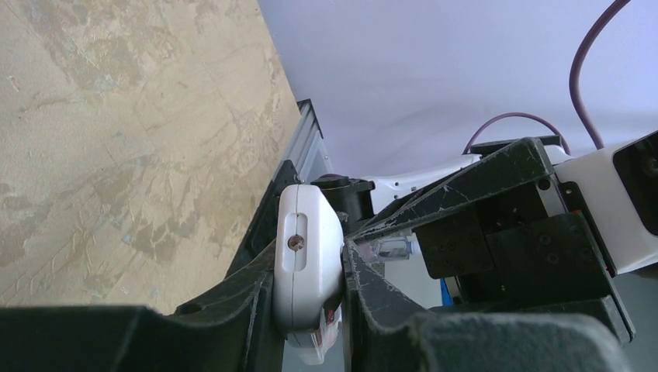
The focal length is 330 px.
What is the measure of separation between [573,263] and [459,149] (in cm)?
63.6

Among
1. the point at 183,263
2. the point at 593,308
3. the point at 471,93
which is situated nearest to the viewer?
the point at 593,308

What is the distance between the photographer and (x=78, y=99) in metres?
0.248

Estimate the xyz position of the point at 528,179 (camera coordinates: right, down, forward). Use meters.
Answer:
(0.095, -0.005, 0.163)

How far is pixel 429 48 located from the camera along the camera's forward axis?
2.040 ft

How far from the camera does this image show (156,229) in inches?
11.82

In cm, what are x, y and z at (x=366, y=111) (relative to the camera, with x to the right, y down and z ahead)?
(7.0, -16.8, 72.2)

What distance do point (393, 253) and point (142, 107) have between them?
609 millimetres

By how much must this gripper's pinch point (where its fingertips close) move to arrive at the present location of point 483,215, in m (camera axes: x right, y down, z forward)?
(0.089, -0.010, 0.031)

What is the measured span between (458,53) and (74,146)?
611mm

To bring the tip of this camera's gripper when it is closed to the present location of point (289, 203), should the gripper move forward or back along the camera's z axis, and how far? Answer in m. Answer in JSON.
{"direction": "back", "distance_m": 0.039}

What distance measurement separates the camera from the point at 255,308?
0.077 metres

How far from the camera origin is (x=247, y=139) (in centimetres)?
46.9

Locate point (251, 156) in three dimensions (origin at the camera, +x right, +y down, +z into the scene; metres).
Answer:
(-0.118, -0.046, 0.475)

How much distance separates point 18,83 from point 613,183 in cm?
34.6

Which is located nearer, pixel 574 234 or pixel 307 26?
pixel 574 234

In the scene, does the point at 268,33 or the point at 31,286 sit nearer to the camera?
the point at 31,286

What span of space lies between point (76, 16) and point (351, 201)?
0.331 m

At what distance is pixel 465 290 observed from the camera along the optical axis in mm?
186

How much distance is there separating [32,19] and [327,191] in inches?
12.46

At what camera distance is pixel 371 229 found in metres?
0.186

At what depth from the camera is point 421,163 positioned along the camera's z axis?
791 mm

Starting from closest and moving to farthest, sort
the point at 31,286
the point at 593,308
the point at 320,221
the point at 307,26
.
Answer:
the point at 320,221
the point at 593,308
the point at 31,286
the point at 307,26

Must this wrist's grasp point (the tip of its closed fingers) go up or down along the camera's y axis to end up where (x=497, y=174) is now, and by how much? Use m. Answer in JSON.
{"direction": "up", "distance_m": 0.032}

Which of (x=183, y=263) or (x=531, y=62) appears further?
(x=531, y=62)

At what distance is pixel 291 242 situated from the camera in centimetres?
10.3

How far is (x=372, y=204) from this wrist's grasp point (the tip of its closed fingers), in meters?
0.320
